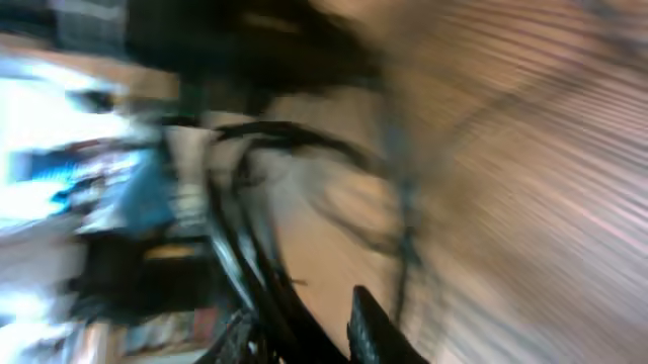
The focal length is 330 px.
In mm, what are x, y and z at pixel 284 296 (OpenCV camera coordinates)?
(-10, 30, 84)

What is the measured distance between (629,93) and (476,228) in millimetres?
86

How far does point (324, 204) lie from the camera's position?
0.929 ft

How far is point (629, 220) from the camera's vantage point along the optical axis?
12.8 centimetres

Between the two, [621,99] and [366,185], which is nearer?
[621,99]

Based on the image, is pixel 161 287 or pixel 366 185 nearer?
pixel 366 185

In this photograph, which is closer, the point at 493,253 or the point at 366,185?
the point at 493,253

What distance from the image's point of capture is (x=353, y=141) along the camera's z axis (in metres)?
0.267

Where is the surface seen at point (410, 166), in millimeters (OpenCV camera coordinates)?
(59, -9, 217)

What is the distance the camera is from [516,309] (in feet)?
0.502

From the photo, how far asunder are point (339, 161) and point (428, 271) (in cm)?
11.9

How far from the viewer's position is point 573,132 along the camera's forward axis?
14.7 cm

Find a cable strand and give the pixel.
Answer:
(265, 293)

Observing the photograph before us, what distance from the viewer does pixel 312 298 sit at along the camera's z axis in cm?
27.4

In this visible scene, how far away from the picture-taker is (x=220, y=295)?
0.358m

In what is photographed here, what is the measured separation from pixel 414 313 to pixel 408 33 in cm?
19.3

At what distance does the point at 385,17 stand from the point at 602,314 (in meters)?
0.236

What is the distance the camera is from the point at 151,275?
13.27 inches
